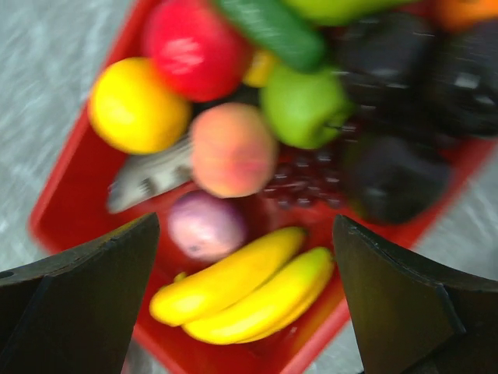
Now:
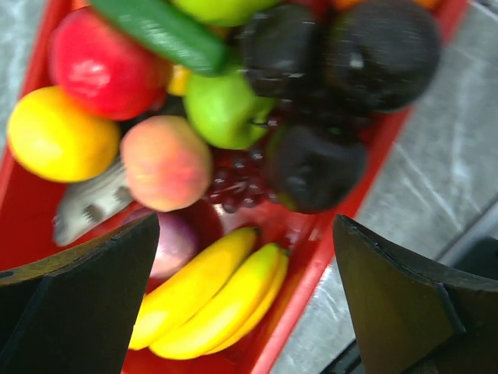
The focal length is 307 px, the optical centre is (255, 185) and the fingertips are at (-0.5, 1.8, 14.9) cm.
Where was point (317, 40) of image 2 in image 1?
[428, 55]
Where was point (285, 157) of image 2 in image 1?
[368, 165]
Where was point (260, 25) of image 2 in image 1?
[369, 29]
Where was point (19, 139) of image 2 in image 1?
[100, 104]
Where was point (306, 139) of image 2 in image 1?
[396, 151]
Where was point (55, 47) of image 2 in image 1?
[154, 22]
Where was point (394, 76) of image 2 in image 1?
out of view
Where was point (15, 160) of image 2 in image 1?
[89, 123]
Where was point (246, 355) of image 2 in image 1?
[275, 352]
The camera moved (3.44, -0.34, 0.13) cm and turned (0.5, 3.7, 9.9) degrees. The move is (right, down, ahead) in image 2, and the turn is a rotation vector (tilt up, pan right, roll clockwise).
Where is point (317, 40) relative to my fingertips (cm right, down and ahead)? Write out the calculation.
In image 1: (428, 55)
Lens distortion: small
Without the rotation = (428, 55) rotated by (-0.5, -3.7, -9.9) degrees = (379, 37)
Shift in x = 379 - 317 = 62 px
Pixels from centre = 379 - 255 = 124 px
Depth = (focal length × move right - pixels from centre × move ahead) / shift = (307 × 3.44 - 124 × 0.13) / 62 = (1056.08 - 16.12) / 62 = 1039.96 / 62 = 16.8 cm
Right of the camera = (x - centre x) × depth / focal length = (317 - 255) × 16.8 / 307 = 3.4 cm
Down from the camera = (y - centre y) × depth / focal length = (40 - 185) × 16.8 / 307 = -7.9 cm
Offset = (right, down, depth) - fingertips = (3.4, -7.9, 16.8) - (-0.5, 1.8, 14.9) = (3.9, -9.7, 1.9) cm
Between the fingers? no
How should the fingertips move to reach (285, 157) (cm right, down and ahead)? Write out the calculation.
In image 1: (368, 165)
Lens distortion: small
Without the rotation = (368, 165) rotated by (-0.5, -3.7, -9.9) degrees = (341, 151)
Shift in x = 341 - 285 = 56 px
Pixels from centre = 341 - 255 = 86 px
Depth = (focal length × move right - pixels from centre × move ahead) / shift = (307 × 3.44 - 86 × 0.13) / 56 = (1056.08 - 11.18) / 56 = 1044.9 / 56 = 18.7 cm
Right of the camera = (x - centre x) × depth / focal length = (285 - 255) × 18.7 / 307 = 1.8 cm
Down from the camera = (y - centre y) × depth / focal length = (157 - 185) × 18.7 / 307 = -1.7 cm
Offset = (right, down, depth) - fingertips = (1.8, -1.7, 18.7) - (-0.5, 1.8, 14.9) = (2.3, -3.5, 3.8) cm
Between the fingers? no
